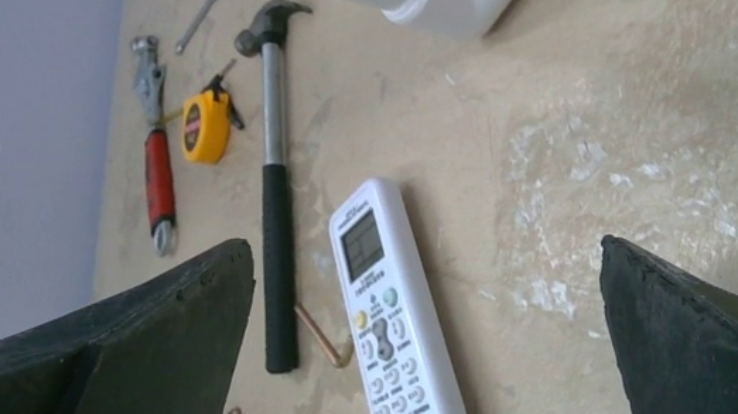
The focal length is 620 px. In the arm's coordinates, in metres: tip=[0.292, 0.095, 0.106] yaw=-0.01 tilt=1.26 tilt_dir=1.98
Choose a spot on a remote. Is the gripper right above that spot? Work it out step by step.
Remote: at (413, 397)
Going straight down, the gripper lands at: (637, 265)
Error right in the picture ≈ -0.093 m
Error up in the picture ≈ -0.050 m
Picture right, in the arm's axes = (cos(yaw), sin(yaw)) = (cos(-0.01), sin(-0.01)) = (1.000, -0.010)
Picture up, in the arm's axes = (-sin(yaw), cos(yaw)) = (0.010, 1.000)
Move = error right × picture right + error up × picture up = -0.093 × (1.000, -0.010) + (-0.050) × (0.010, 1.000) = (-0.093, -0.049) m
Target = tip + move = (0.292, 0.095) + (-0.093, -0.049) = (0.199, 0.046) m
Length of the move = √((-0.093)² + (-0.049)²) = 0.105 m
Lined up (within 0.02 m)? 0.105 ≥ 0.02, so no
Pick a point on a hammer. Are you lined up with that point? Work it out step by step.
Hammer: at (263, 38)
Going straight down, the gripper lands at: (637, 265)
Error right in the picture ≈ -0.258 m
Error up in the picture ≈ 0.161 m
Picture right, in the arm's axes = (cos(yaw), sin(yaw)) = (cos(-0.01), sin(-0.01)) = (1.000, -0.010)
Picture up, in the arm's axes = (-sin(yaw), cos(yaw)) = (0.010, 1.000)
Move = error right × picture right + error up × picture up = -0.258 × (1.000, -0.010) + 0.161 × (0.010, 1.000) = (-0.256, 0.164) m
Target = tip + move = (0.292, 0.095) + (-0.256, 0.164) = (0.036, 0.259) m
Length of the move = √((-0.256)² + 0.164²) = 0.304 m
Lined up (within 0.02 m)? 0.304 ≥ 0.02, so no
